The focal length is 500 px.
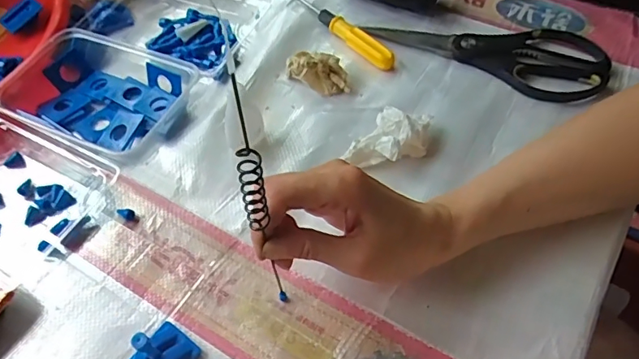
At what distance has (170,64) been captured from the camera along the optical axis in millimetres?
450

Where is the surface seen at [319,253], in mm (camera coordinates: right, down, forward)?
(0, 44, 292)

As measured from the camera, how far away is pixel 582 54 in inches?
18.23

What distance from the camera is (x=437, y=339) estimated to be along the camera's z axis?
319 mm

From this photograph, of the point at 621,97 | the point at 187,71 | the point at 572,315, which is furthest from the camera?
the point at 187,71

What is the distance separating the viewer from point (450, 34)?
0.496 m

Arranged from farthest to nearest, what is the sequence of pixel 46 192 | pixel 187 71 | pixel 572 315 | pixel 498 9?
pixel 498 9 > pixel 187 71 > pixel 46 192 > pixel 572 315

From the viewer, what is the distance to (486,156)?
0.414 m

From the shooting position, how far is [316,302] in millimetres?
342

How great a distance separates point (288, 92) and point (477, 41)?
183 mm

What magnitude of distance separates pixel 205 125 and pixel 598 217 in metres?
0.321

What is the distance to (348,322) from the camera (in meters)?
0.330

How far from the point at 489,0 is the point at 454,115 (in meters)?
0.179

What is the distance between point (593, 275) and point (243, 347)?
24.2cm

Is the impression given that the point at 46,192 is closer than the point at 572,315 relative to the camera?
No

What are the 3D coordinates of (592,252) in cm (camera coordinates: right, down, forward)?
(18.9, 5.1, 35.0)

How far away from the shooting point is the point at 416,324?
1.070 feet

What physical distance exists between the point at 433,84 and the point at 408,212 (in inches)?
7.50

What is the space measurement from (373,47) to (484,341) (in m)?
0.281

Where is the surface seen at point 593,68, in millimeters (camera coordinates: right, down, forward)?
(240, -97, 449)

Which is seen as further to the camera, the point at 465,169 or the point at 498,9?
the point at 498,9

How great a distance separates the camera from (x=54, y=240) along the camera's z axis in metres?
0.379

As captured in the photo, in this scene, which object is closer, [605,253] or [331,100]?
[605,253]
